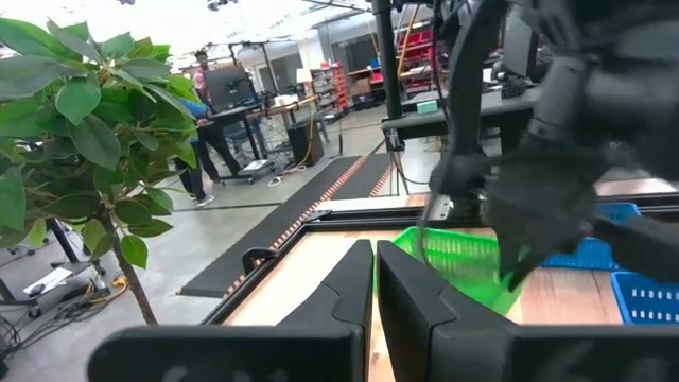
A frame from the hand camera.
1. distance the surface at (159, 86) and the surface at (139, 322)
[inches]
98.3 in
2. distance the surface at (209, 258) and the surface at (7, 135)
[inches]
115.3 in
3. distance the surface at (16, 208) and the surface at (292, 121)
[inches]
201.4 in
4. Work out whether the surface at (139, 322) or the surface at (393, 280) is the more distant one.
The surface at (139, 322)
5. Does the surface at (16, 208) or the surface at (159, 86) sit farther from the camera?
The surface at (159, 86)
